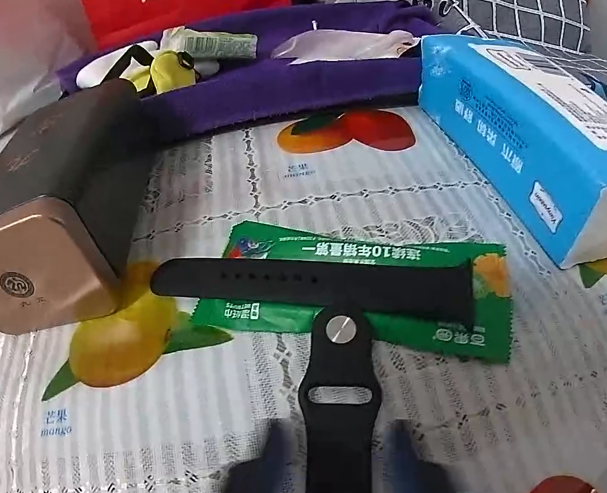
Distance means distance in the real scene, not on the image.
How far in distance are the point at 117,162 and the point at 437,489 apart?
0.606ft

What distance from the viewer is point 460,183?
20.0 centimetres

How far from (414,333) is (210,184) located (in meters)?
0.137

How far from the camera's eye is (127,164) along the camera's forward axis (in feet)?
0.602

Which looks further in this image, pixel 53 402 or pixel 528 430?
pixel 53 402

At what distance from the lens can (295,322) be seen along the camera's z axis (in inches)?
5.61

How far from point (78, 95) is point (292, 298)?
6.71 inches

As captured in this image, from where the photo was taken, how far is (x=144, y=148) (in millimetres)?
213

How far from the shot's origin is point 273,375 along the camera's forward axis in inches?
5.18

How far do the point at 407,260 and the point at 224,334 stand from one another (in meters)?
0.076

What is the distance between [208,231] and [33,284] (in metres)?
0.086

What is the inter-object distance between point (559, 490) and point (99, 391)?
17.6 centimetres

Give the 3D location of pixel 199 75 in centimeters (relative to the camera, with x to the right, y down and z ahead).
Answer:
(-8.7, -14.6, 29.7)

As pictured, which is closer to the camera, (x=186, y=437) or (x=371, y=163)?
(x=186, y=437)

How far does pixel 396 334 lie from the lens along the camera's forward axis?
13.3 centimetres

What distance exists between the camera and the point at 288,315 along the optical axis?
144 mm

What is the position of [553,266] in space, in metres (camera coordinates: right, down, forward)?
(0.116, 0.004, 0.156)

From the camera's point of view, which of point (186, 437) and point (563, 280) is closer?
point (186, 437)

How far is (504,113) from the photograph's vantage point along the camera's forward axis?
16.5 cm

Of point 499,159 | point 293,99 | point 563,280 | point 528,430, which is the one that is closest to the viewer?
point 528,430

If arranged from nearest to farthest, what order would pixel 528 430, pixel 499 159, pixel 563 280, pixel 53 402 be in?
pixel 528 430, pixel 53 402, pixel 563 280, pixel 499 159

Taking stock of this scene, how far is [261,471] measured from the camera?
0.086 m

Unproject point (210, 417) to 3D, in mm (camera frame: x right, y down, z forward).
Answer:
(-33, 57, 122)
